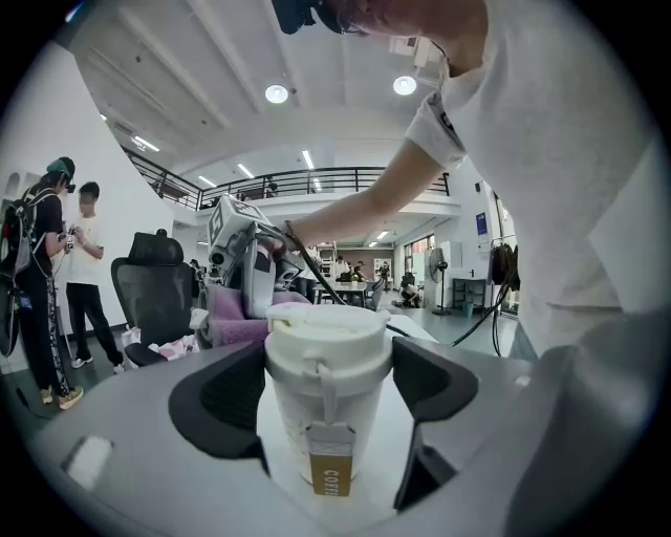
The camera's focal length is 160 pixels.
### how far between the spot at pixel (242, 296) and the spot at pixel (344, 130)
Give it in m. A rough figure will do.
About 5.7 m

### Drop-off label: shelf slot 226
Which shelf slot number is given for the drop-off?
The drop-off is shelf slot 226.

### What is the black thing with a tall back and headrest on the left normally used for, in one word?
Sitting

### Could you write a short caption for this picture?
A gripper holds a lidded white cup in a busy indoor space while a person leans over nearby.

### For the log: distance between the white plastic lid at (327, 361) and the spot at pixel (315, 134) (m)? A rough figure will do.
About 6.1 m

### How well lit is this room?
Brightly and evenly lit

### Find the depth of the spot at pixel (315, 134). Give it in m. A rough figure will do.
About 4.3 m

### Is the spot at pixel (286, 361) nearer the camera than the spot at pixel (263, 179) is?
Yes

